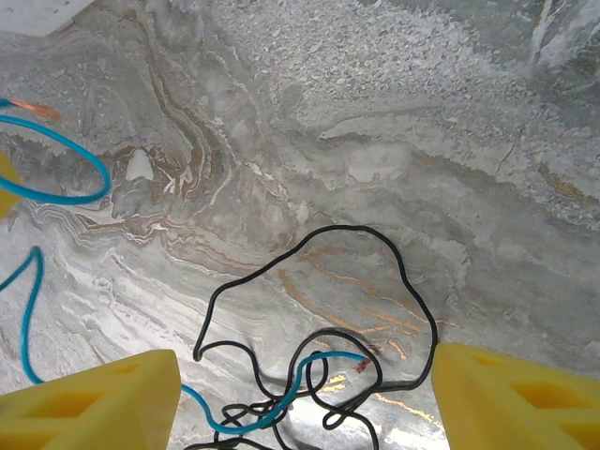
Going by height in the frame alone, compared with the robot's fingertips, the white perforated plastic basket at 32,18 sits higher.
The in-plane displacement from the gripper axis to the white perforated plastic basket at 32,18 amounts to 0.158m to the left and 0.091m up.
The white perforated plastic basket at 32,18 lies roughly 0.253m from the fingertips.
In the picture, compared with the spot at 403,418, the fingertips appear higher.
